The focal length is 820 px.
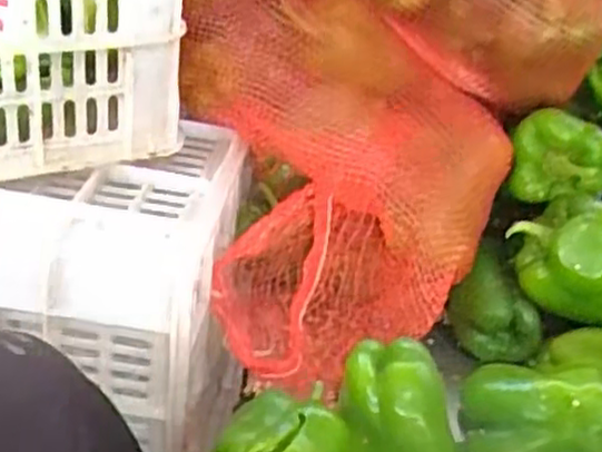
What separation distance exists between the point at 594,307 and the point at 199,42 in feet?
1.25

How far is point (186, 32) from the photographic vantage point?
64.9 cm

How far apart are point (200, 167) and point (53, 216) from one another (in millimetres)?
127

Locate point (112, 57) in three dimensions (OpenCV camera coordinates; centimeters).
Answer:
(-13.3, -11.9, 58.0)

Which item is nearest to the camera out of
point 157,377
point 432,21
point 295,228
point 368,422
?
point 368,422

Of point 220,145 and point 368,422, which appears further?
point 220,145

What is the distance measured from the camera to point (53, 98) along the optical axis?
57.7 centimetres

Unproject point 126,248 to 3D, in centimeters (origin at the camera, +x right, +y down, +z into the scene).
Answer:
(-12.1, 1.6, 57.2)

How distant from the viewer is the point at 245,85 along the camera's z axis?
63.2cm

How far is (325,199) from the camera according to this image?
0.65 m

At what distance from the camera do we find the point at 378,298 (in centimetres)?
61.3

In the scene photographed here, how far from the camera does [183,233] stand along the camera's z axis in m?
0.58

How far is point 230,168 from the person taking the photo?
66.8 cm

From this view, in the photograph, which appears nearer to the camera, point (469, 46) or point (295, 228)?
point (295, 228)

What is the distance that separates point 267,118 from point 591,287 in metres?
0.29

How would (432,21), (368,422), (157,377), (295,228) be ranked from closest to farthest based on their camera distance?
(368,422) → (157,377) → (295,228) → (432,21)

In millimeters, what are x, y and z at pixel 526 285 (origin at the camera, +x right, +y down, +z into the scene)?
(184, 48, 664)

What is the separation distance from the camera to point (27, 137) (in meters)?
0.58

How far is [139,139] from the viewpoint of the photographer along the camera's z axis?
61.7 centimetres

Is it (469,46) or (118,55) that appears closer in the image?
(118,55)

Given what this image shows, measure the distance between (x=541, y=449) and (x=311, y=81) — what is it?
323 mm

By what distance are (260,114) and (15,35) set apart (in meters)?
0.19

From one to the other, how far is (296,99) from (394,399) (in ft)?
0.80
